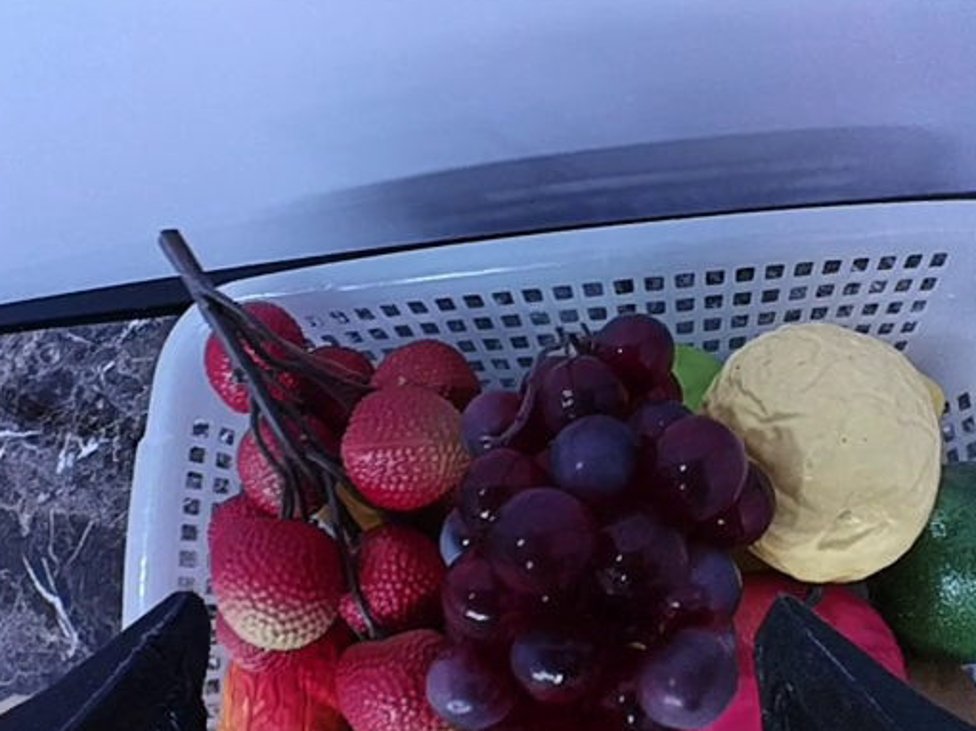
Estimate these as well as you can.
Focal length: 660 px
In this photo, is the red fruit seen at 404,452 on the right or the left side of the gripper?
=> left
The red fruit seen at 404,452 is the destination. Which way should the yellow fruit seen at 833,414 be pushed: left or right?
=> left
